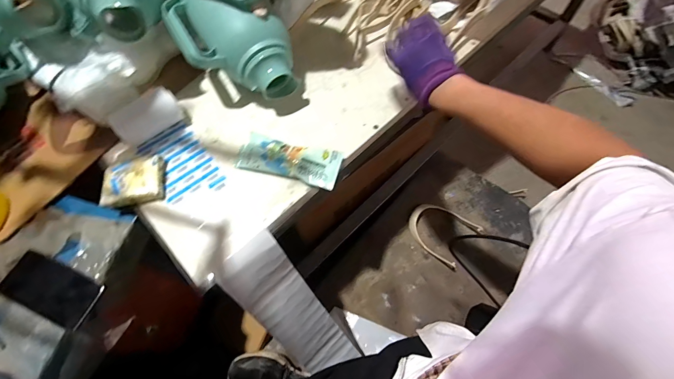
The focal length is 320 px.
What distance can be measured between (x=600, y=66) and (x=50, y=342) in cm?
207.9

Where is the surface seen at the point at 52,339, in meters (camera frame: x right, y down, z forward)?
(-0.434, 0.229, 0.483)

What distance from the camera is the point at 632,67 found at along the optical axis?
1.375m

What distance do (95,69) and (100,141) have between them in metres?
0.140

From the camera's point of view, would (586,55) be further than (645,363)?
Yes

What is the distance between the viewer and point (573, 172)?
0.389 m

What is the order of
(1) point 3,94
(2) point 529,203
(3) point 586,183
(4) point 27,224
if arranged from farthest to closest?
(2) point 529,203 > (1) point 3,94 > (4) point 27,224 > (3) point 586,183

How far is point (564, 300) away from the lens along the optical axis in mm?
223

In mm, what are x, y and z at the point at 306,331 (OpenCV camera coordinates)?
(-64, 295, 655)

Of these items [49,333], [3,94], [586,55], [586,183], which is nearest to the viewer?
[586,183]

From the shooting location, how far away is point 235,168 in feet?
1.913

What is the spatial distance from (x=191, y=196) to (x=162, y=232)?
7.7cm

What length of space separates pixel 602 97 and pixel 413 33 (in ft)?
4.453

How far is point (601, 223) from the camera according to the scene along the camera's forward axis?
0.256 metres

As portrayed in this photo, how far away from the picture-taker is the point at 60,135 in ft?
2.091

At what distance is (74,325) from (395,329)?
28.20 inches

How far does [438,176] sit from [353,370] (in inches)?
30.52

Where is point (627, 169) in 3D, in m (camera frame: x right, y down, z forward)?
(0.292, -0.020, 0.318)

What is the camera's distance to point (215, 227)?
0.535 meters

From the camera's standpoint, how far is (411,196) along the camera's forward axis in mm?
1067

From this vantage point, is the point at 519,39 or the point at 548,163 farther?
the point at 519,39

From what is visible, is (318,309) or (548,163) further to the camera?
(318,309)

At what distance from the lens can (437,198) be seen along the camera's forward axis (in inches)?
41.27
